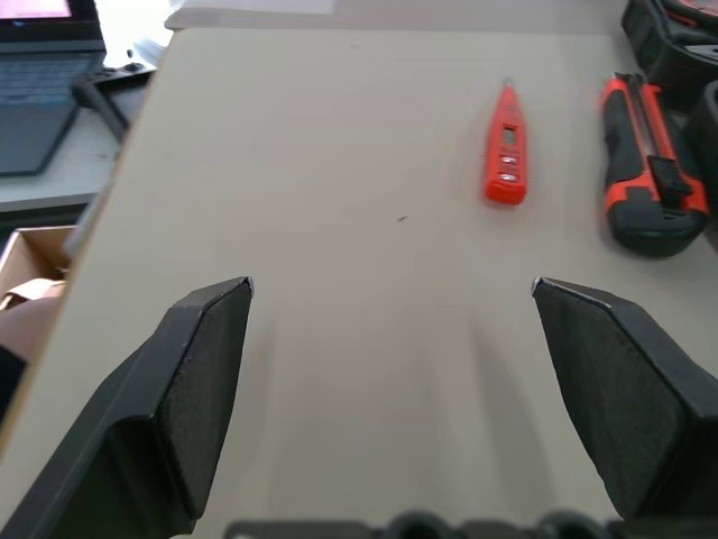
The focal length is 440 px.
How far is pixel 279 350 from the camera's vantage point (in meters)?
0.140

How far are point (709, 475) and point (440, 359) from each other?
0.284 ft

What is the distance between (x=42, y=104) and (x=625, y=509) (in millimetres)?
621

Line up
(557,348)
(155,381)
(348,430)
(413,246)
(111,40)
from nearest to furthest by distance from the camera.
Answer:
(155,381) < (557,348) < (348,430) < (413,246) < (111,40)

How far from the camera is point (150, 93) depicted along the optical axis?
0.241 meters

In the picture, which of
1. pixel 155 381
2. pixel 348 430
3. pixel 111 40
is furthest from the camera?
pixel 111 40

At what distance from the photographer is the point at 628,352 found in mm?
70

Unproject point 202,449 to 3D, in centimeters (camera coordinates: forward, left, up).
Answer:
(7.1, 2.6, -2.9)

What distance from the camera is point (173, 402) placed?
0.062 meters

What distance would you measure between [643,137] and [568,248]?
70 mm

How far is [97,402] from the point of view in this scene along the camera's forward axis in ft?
0.198

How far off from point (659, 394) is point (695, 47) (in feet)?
0.795

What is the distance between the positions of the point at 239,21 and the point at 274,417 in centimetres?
27.5

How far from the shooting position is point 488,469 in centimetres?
12.2

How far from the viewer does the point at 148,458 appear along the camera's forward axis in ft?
0.200

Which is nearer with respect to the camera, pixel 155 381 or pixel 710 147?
pixel 155 381

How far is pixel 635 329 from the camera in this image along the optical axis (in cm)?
7.1

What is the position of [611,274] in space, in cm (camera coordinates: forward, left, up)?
(16.3, -9.4, -0.2)

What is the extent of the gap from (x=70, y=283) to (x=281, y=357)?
89mm

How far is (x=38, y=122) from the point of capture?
0.466 metres

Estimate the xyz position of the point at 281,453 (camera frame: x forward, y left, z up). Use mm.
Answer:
(119, 22, -50)

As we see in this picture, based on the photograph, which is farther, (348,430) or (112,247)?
(112,247)

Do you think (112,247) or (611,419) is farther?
(112,247)
